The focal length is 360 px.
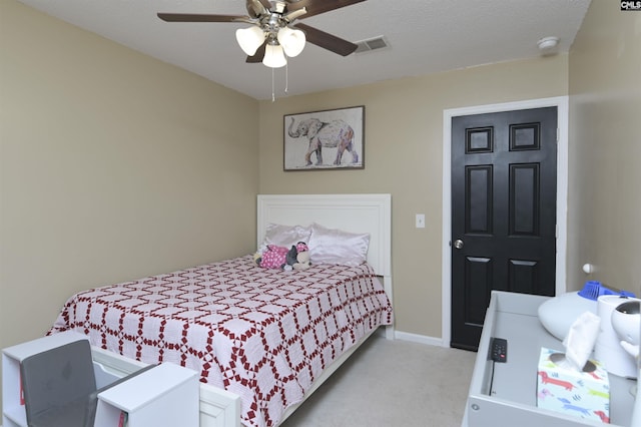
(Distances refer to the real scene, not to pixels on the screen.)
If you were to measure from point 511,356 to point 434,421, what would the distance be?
124 centimetres

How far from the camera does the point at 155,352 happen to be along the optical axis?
1790 mm

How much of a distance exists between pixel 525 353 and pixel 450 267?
202 cm

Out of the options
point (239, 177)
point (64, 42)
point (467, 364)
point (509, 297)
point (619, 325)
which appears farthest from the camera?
point (239, 177)

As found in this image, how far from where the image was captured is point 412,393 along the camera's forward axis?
2.40 metres

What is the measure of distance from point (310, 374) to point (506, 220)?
6.62ft

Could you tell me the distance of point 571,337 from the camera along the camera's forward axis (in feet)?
2.93

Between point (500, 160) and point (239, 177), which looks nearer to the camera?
point (500, 160)

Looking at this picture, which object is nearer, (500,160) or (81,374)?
(81,374)

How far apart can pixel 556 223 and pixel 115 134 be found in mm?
3372

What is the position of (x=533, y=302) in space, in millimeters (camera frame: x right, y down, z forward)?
(927, 386, 1551)

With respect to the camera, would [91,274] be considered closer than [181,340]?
No

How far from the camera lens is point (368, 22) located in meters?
2.25

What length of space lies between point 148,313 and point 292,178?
2.27 meters

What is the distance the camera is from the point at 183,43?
2.56m

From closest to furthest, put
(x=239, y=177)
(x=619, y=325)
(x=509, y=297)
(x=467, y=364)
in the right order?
(x=619, y=325)
(x=509, y=297)
(x=467, y=364)
(x=239, y=177)

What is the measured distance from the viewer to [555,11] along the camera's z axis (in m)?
2.12

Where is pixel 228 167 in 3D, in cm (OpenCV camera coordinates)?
(-93, -46, 361)

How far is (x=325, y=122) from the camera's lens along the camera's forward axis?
3631 mm

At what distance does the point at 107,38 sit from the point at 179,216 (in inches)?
55.0

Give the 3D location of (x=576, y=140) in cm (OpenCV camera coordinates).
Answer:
(174, -49, 242)

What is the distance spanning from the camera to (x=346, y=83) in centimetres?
343

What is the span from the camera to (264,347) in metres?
1.69
